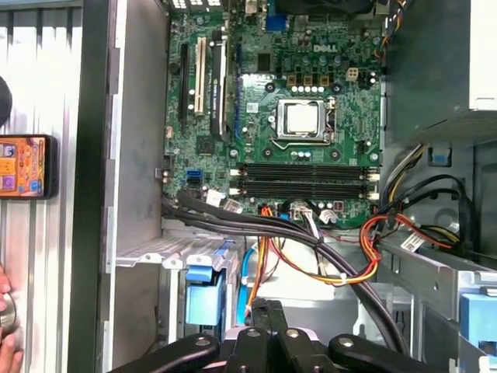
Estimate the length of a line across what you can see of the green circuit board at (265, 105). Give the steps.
Physical size ≈ 24.2 cm
Opposite edges: (167, 104), (379, 107)
Apparent size = sqrt((379 - 167)^2 + (107 - 104)^2) = 212 px
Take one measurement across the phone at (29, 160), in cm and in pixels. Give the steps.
Physical size ≈ 7.8 cm
Opposite edges: (29, 134), (29, 198)
Apparent size = 198 - 134 = 64 px
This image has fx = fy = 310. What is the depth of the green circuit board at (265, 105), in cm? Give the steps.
Depth = focal length * physical size / apparent size = 310 * 24.2 / 212 = 35.4 cm
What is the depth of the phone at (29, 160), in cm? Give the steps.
Depth = focal length * physical size / apparent size = 310 * 7.8 / 64 = 37.8 cm
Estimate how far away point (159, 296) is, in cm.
36.5
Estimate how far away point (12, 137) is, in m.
0.376
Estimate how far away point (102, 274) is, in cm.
20.4
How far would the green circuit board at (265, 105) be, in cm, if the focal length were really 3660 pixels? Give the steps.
Depth = focal length * physical size / apparent size = 3660 * 24.2 / 212 = 417.8 cm
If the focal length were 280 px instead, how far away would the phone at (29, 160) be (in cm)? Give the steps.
Depth = focal length * physical size / apparent size = 280 * 7.8 / 64 = 34.1 cm
